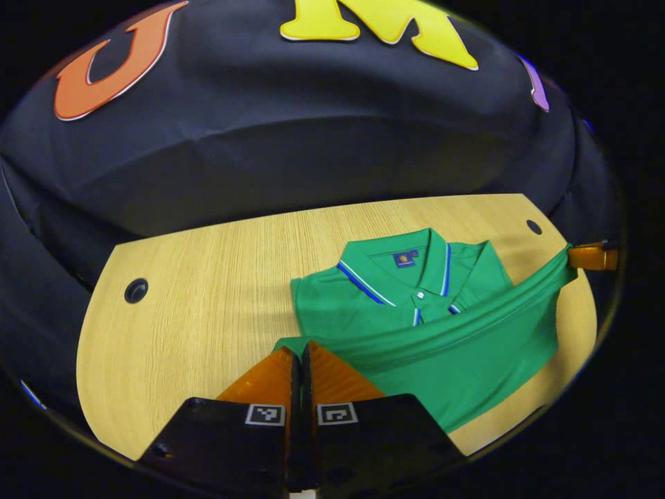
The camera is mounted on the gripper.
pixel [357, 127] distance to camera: 0.283 m
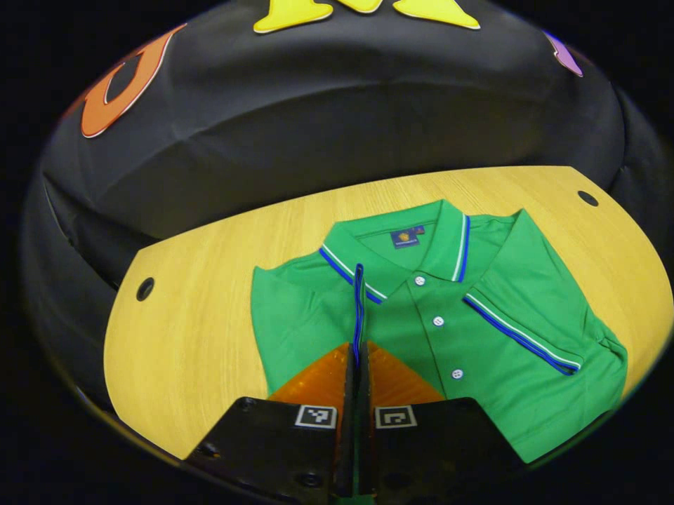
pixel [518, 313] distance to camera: 0.139 m
